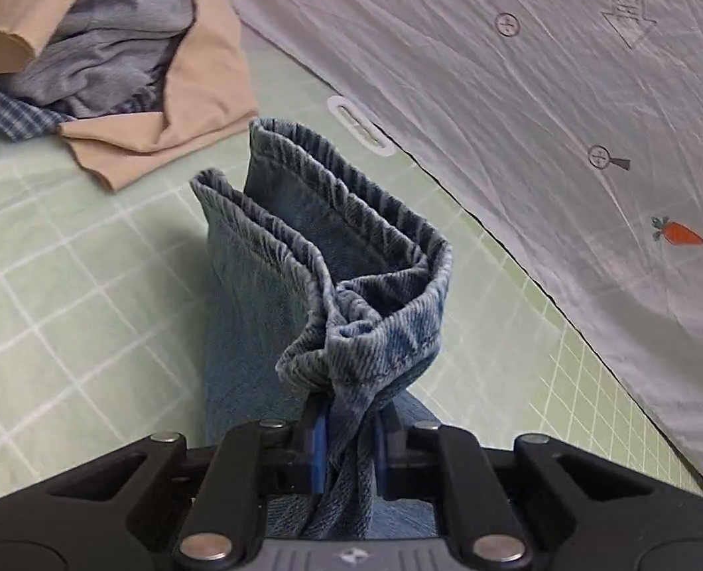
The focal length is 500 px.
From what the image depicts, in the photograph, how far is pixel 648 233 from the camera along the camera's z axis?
527mm

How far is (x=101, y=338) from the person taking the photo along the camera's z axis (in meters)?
0.239

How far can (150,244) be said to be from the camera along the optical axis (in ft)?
0.955

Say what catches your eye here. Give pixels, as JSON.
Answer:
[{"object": "jeans", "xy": [353, 282]}]

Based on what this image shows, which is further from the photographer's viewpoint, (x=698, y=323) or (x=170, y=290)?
(x=698, y=323)

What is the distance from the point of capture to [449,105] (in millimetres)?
553

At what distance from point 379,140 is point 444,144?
0.090 metres

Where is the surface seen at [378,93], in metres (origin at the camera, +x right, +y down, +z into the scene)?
(0.032, -0.230, 0.563)

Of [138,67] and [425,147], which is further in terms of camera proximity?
[425,147]

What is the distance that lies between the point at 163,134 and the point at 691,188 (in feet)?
1.838

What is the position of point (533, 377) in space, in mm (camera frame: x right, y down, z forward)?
(177, 90, 453)

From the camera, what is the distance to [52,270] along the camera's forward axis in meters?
0.241

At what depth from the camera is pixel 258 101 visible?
1.487 feet

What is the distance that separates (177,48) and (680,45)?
529 mm

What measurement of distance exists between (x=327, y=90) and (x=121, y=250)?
35.5cm

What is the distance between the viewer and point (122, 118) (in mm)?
311

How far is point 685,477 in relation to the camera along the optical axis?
1.822 ft

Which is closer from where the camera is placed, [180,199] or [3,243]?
[3,243]
